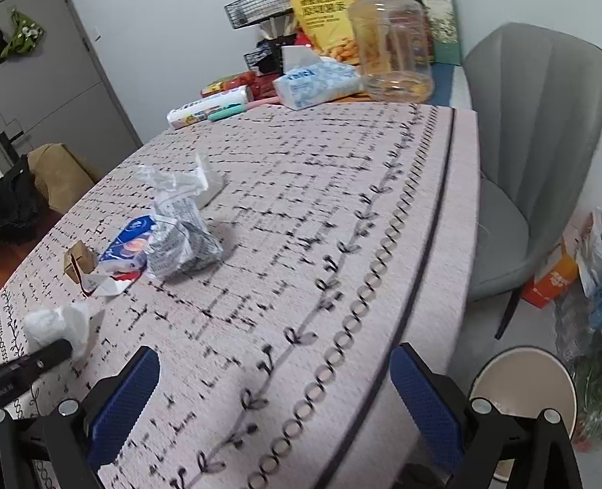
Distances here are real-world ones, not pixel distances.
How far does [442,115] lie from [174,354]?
431 mm

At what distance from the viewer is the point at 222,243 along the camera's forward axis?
10.05 inches

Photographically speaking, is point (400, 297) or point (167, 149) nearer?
point (400, 297)

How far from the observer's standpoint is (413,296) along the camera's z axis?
175 millimetres

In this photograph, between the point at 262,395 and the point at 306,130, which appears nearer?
the point at 262,395

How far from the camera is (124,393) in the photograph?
0.235ft

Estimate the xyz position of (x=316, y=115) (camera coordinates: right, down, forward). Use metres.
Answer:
(0.029, -0.206, 0.437)

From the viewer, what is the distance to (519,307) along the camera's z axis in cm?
83.1

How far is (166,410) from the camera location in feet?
0.491

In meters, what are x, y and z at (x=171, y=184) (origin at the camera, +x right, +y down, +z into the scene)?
(-0.131, -0.063, 0.273)

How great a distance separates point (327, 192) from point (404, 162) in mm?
92

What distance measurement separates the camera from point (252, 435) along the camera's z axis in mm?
132

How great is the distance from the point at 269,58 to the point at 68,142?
1.377 metres

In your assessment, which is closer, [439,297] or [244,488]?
[244,488]

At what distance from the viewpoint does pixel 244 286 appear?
8.39 inches

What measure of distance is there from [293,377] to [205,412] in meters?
0.058

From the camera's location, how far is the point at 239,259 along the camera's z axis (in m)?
0.234

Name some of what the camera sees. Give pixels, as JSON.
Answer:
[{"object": "round bin", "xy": [521, 389]}, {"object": "grey chair", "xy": [531, 136]}]
